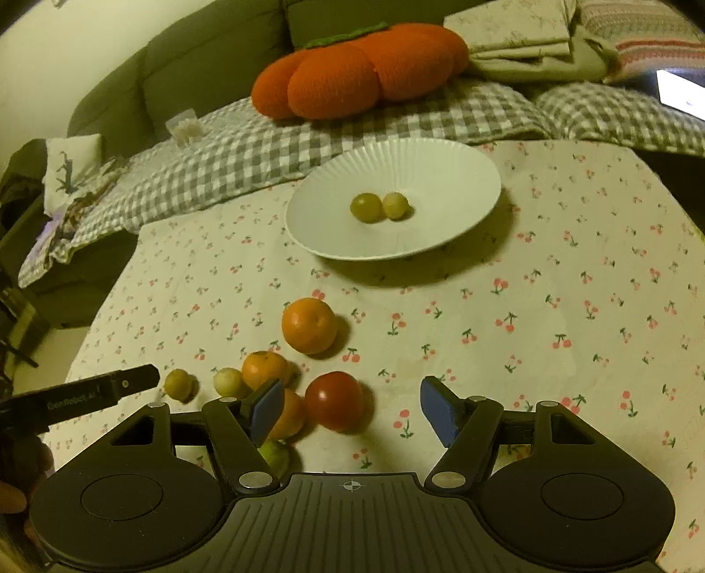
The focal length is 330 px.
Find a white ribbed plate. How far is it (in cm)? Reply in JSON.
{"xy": [451, 186], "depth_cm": 31.2}
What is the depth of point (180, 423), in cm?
7.8
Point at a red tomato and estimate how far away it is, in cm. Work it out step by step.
Pixel: (334, 400)
Edge pixels: (308, 386), (362, 413)
Apparent span = sqrt((362 - 308)^2 + (413 - 386)^2) = 60 px
Physical span: about 3.8 cm
Depth = focal length * physical span / apparent span = 330 * 3.8 / 60 = 20.9 cm
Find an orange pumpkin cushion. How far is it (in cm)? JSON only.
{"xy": [402, 62], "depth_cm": 33.9}
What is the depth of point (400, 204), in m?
0.308
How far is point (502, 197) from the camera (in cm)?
30.6
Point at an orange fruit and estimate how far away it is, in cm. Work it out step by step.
Pixel: (309, 323)
Edge pixels: (309, 298), (309, 355)
Apparent span = 355 - 298 = 57 px
Physical span: about 4.2 cm
Depth = focal length * physical span / apparent span = 330 * 4.2 / 57 = 24.3 cm
